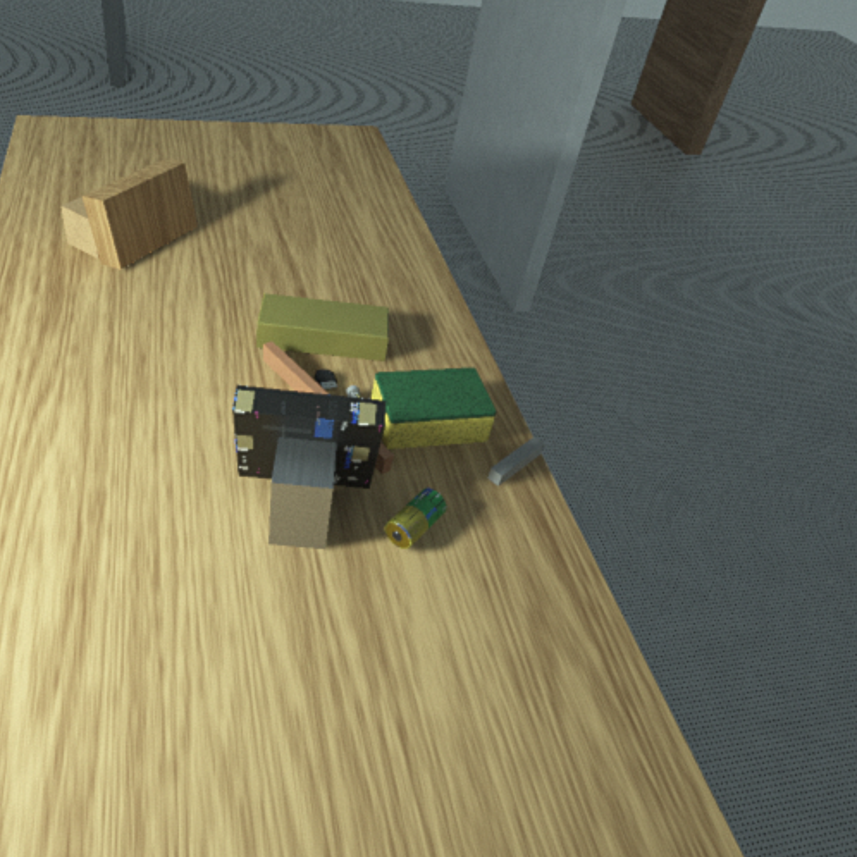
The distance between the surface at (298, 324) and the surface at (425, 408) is 166 millimeters.
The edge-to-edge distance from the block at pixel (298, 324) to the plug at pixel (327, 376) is 28 millimeters.
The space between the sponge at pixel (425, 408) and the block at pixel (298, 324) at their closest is 58 millimeters.
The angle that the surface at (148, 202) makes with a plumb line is 11 degrees.
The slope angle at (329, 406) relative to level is 16 degrees.
